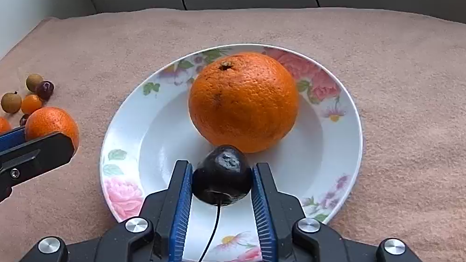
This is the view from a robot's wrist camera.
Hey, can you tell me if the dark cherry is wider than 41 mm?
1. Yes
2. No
2

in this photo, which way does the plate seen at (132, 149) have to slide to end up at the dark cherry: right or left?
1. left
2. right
2

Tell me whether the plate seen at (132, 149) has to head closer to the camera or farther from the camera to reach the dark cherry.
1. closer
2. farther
1

